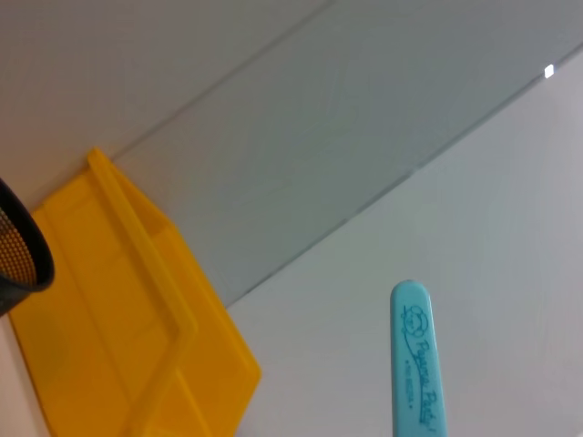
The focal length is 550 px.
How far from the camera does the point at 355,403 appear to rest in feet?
2.427

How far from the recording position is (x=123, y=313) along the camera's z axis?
0.374m

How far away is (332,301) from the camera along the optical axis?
0.791m

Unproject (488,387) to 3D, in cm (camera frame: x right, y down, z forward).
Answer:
(26.0, 21.2, 71.6)

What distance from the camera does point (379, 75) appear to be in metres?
0.590

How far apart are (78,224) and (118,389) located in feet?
0.435

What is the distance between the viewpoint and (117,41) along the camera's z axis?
0.381 metres

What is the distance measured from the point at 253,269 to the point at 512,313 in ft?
1.149

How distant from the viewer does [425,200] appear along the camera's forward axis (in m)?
0.813

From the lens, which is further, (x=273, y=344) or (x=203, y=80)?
(x=273, y=344)

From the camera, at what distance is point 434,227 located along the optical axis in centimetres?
79.8

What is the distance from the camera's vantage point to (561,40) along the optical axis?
0.785 m

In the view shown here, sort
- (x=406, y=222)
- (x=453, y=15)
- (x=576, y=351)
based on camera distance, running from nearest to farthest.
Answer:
(x=453, y=15)
(x=576, y=351)
(x=406, y=222)

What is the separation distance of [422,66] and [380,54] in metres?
0.086

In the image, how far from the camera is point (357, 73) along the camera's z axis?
0.566 meters

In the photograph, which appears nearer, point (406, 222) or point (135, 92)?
point (135, 92)

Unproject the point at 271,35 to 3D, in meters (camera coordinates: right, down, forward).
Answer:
(-0.011, -0.153, 0.458)

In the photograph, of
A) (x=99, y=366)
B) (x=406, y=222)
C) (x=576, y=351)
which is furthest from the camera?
(x=406, y=222)

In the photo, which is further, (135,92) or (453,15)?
(453,15)

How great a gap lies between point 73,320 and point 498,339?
0.555m

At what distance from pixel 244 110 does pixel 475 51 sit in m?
0.325

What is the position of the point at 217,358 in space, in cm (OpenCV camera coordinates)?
(-5.8, 11.7, 47.4)

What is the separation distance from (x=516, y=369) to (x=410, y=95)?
0.374m
